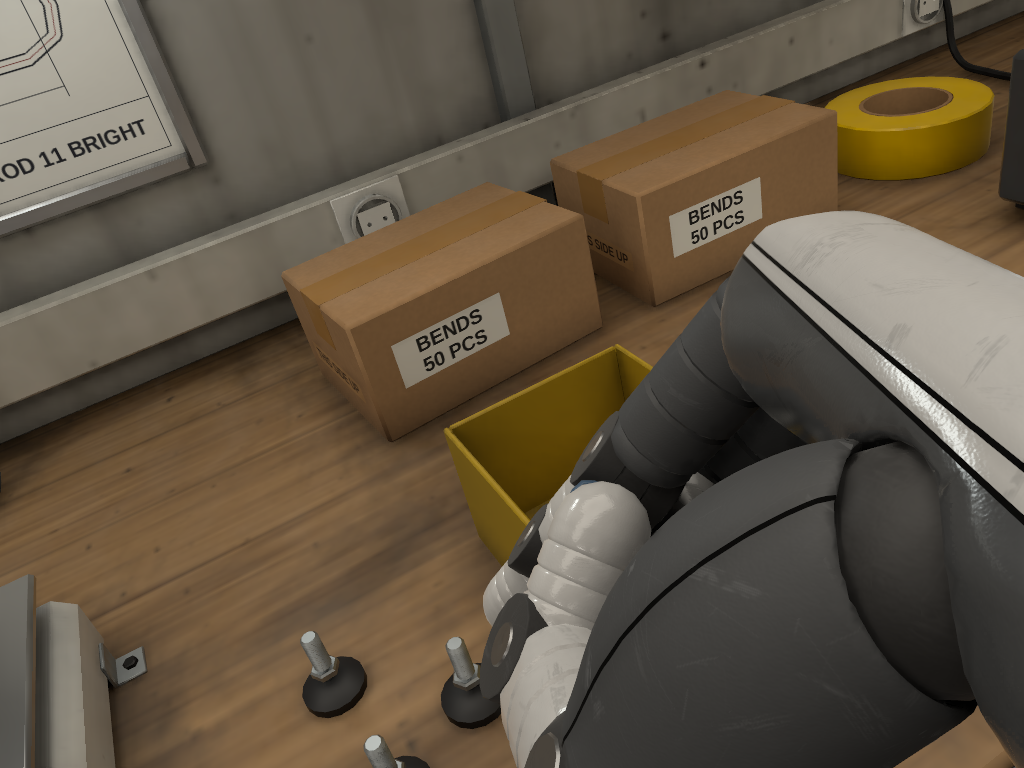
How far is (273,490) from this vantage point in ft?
2.276

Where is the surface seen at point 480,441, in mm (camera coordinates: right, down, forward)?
(-21, 39, 551)

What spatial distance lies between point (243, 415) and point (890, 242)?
754mm

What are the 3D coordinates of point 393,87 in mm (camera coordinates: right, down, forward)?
(-132, -330, 908)

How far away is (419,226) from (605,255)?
0.641 ft

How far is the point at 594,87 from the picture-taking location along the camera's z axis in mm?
1022

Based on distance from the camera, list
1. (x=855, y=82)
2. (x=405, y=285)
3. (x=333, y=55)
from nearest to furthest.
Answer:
(x=405, y=285) < (x=333, y=55) < (x=855, y=82)

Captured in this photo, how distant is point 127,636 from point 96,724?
0.110m

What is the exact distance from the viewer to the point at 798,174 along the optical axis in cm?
81.4

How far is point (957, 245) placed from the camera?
2.545 ft

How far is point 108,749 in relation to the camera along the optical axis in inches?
19.01

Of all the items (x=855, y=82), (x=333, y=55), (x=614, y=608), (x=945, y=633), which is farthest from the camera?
(x=855, y=82)

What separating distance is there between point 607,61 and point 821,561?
1016mm

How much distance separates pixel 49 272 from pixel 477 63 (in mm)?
512

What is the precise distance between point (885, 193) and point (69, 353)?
87.4 cm

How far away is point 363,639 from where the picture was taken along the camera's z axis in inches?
21.06

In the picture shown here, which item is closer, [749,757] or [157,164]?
[749,757]

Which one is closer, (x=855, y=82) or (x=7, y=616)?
(x=7, y=616)

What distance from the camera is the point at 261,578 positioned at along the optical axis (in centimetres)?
60.6

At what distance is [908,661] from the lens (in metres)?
0.093

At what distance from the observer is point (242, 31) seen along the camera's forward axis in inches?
32.15

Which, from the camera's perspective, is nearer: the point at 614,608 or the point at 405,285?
the point at 614,608

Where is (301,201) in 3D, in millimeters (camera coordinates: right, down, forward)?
(-226, -196, 876)
